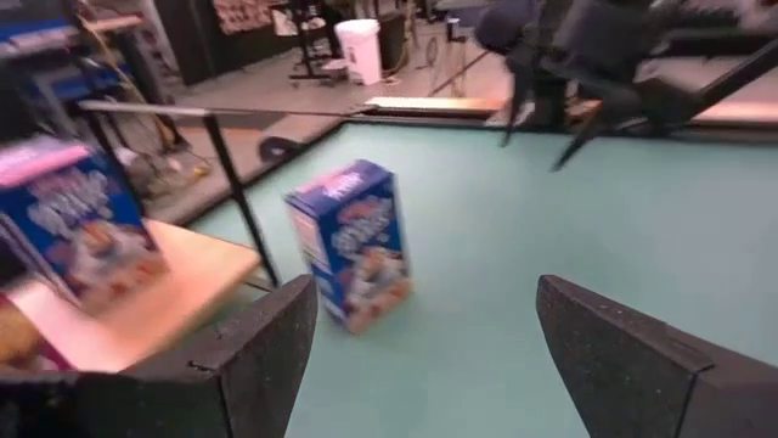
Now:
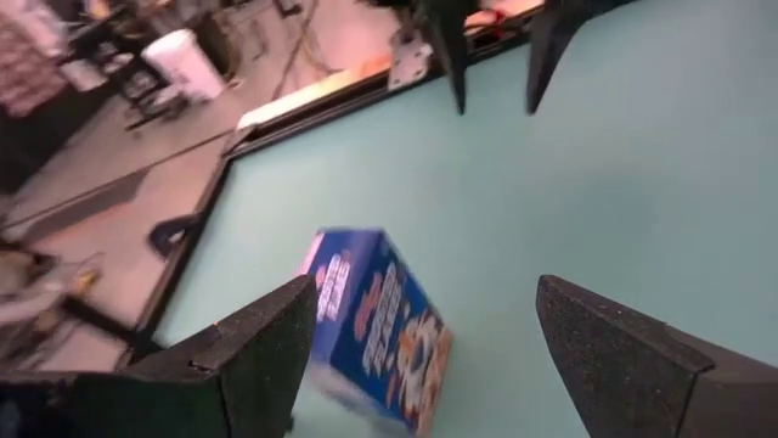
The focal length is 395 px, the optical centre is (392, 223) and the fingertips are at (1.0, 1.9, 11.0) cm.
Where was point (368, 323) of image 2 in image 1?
[351, 220]
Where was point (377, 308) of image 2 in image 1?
[364, 218]
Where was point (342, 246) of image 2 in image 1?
[364, 171]
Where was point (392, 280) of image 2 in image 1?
[383, 210]
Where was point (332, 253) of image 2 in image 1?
[355, 171]
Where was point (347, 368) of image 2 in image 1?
[323, 230]
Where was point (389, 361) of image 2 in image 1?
[352, 257]
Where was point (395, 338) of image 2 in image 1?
[366, 248]
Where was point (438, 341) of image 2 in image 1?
[398, 281]
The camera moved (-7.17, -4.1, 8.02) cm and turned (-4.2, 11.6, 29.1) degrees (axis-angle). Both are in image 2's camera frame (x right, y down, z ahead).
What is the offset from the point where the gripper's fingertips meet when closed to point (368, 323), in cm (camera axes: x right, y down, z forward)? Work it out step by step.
Match in image 1: (351, 220)
Lens distortion: small
Corrected for the turn = (351, 220) rotated by (4.2, -11.6, -29.1) degrees = (267, 233)
Parallax in x = 267 − 368 = -101 px
Pixels from centre = 267 − 392 = -125 px
Depth = (focal length × move right − pixels from centre × move ahead) / parallax = (395 × (-7.17) − (-125) × 8.02) / (-101) = (-2832.15 − (-1002.5)) / (-101) = -1829.65 / (-101) = 18.1 cm
Right of the camera = (x − centre x) × depth / focal length = (368 − 392) × 18.1 / 395 = -1.1 cm
Down from the camera = (y − centre y) × depth / focal length = (323 − 223) × 18.1 / 395 = 4.6 cm
Offset = (right, down, depth) − fingertips = (-1.1, 4.6, 18.1) − (1.0, 1.9, 11.0) = (-2.1, 2.7, 7.1) cm
If I closed now, would that point be between the fingertips? no
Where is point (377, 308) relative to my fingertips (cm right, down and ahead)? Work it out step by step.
Match in image 1: (364, 218)
Lens distortion: small
Corrected for the turn = (364, 218) rotated by (4.2, -11.6, -29.1) degrees = (278, 225)
Parallax in x = 278 − 377 = -99 px
Pixels from centre = 278 − 392 = -114 px
Depth = (focal length × move right − pixels from centre × move ahead) / parallax = (395 × (-7.17) − (-114) × 8.02) / (-99) = (-2832.15 − (-914.28)) / (-99) = -1917.87 / (-99) = 19.4 cm
Right of the camera = (x − centre x) × depth / focal length = (377 − 392) × 19.4 / 395 = -0.7 cm
Down from the camera = (y − centre y) × depth / focal length = (308 − 223) × 19.4 / 395 = 4.2 cm
Offset = (right, down, depth) − fingertips = (-0.7, 4.2, 19.4) − (1.0, 1.9, 11.0) = (-1.7, 2.3, 8.4) cm
If I closed now, would that point be between the fingertips? no
